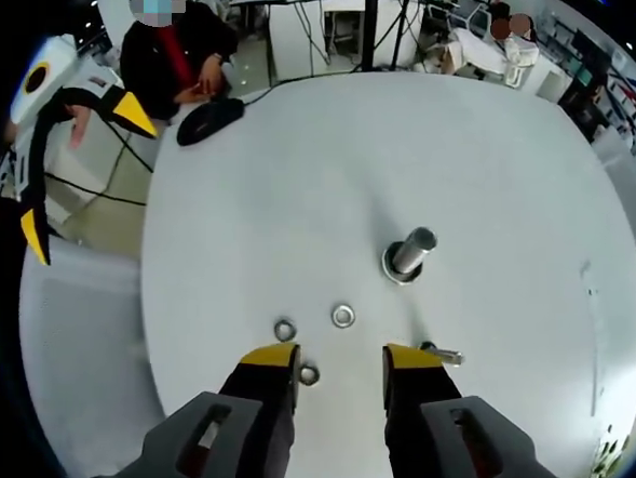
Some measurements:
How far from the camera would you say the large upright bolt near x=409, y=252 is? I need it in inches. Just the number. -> 5.6
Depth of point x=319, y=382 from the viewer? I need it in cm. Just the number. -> 16.0
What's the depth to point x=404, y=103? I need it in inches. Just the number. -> 11.1
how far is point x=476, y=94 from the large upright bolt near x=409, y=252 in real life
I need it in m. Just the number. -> 0.417
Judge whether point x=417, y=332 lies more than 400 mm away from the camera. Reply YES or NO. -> NO.
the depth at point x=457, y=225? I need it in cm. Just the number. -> 20.4
